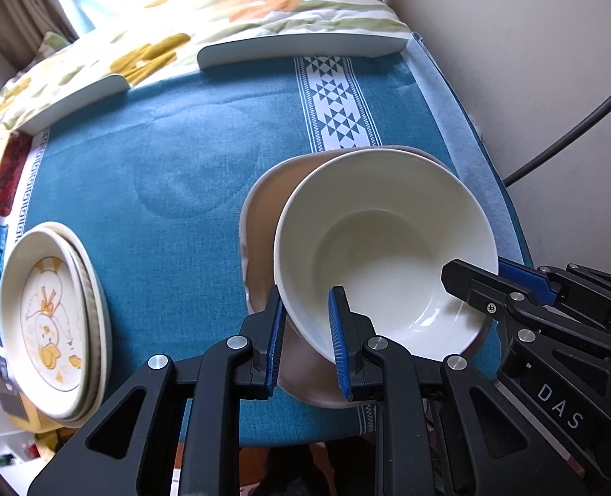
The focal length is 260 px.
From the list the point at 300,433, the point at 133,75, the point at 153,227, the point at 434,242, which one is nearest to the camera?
the point at 434,242

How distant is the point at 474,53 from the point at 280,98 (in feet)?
2.191

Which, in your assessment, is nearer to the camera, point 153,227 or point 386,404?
point 386,404

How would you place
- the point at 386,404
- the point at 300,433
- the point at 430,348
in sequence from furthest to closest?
the point at 300,433, the point at 430,348, the point at 386,404

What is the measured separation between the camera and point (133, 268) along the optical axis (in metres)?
0.192

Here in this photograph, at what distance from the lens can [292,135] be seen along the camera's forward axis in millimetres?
227

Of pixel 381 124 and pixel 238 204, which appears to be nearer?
pixel 238 204

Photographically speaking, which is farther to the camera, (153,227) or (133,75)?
(133,75)

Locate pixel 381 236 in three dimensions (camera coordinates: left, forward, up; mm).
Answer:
(-44, 149, 7)

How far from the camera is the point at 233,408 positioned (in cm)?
5.8

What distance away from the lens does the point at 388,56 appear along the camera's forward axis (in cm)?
25.2

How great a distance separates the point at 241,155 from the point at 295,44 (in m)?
0.158

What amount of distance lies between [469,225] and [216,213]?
0.184 metres

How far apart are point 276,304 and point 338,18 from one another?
0.831m

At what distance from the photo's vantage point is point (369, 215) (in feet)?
0.481

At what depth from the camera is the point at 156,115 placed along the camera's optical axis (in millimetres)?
231

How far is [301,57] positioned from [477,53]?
1.964 feet

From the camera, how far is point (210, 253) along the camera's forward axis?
0.199 metres

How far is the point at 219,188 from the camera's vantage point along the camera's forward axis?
8.38 inches

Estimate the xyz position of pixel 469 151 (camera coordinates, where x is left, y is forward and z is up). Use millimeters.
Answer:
(-151, 194, 85)

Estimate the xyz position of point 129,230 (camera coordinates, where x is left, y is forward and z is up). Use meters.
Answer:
(0.160, 0.200, 0.012)

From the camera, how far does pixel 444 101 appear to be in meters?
0.206

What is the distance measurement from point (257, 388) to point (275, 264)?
49mm
